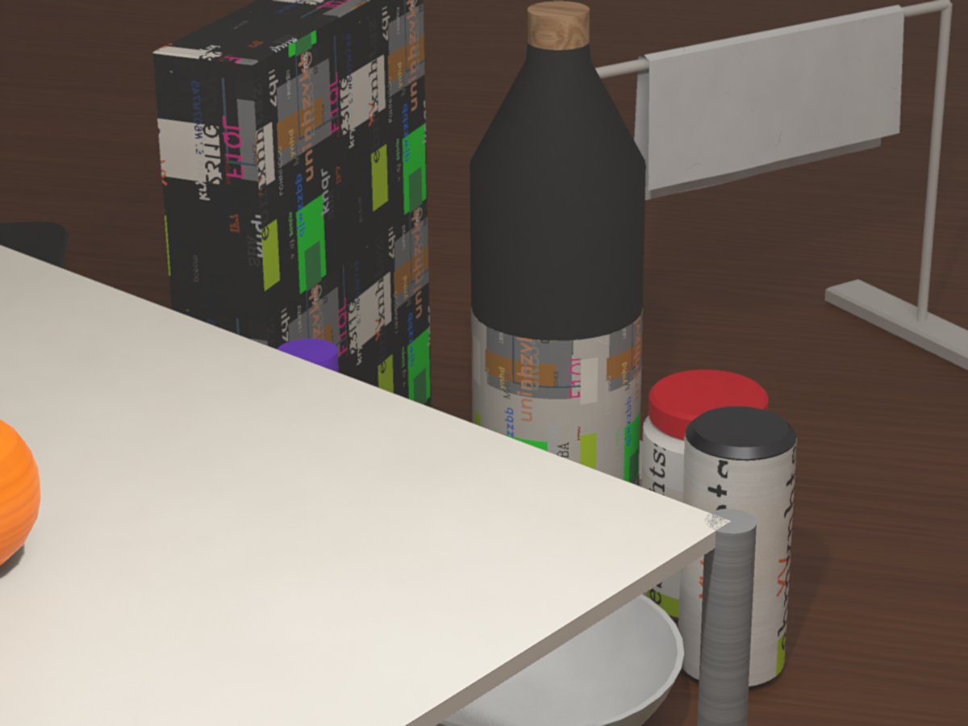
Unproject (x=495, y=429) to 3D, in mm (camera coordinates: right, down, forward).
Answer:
(6, 34, 1112)

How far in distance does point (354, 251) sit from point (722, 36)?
1.006 metres

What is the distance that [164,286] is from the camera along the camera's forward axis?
5.100ft

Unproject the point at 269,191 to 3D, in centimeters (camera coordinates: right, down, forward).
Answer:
(-10.9, -8.7, 110.5)

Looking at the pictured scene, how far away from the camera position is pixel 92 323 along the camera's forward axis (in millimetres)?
917

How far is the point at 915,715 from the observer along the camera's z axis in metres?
1.049

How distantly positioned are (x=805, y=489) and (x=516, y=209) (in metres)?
0.308

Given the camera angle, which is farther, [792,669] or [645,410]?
[645,410]

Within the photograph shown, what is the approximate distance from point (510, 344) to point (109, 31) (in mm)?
1195

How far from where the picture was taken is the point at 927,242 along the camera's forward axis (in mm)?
1431

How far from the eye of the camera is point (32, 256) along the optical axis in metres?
1.584

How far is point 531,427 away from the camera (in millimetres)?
1098

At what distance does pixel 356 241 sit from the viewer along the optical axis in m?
1.209

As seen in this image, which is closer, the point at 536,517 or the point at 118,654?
the point at 118,654

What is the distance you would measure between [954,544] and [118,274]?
665mm

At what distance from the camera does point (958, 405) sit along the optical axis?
4.476 ft

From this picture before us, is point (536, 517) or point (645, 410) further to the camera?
point (645, 410)

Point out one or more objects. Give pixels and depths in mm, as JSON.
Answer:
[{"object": "bottle", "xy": [559, 257], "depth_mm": 1058}]
